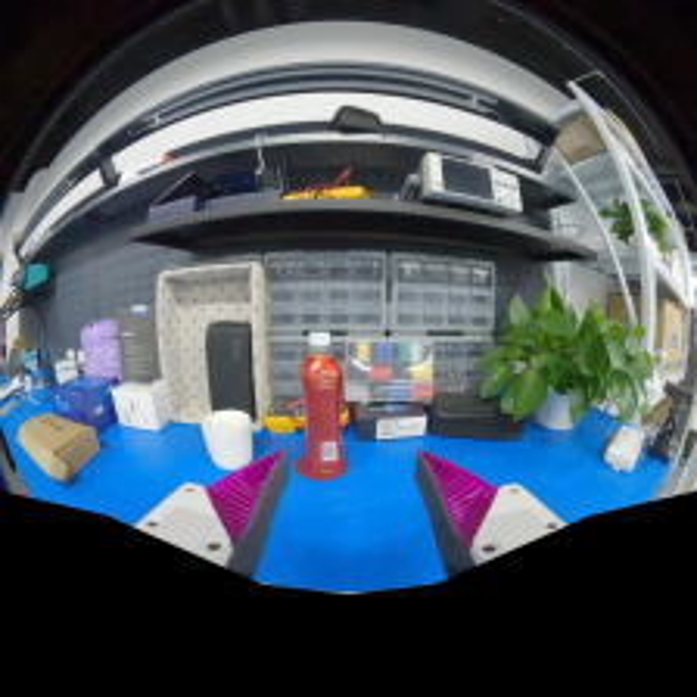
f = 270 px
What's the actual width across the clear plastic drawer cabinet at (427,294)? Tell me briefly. Looks like 15.8 centimetres.
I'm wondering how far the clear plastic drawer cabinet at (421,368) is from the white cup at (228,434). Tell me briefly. approx 41.1 centimetres
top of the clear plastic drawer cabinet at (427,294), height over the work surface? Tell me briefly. It reaches 36.8 centimetres.
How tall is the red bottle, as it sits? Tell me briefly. Its top is 21.6 centimetres up.
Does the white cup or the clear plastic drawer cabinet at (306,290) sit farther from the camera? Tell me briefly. the clear plastic drawer cabinet
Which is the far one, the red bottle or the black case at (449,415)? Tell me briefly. The black case is the farther one.
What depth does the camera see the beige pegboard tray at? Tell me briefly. The camera is 56.7 centimetres from the beige pegboard tray.
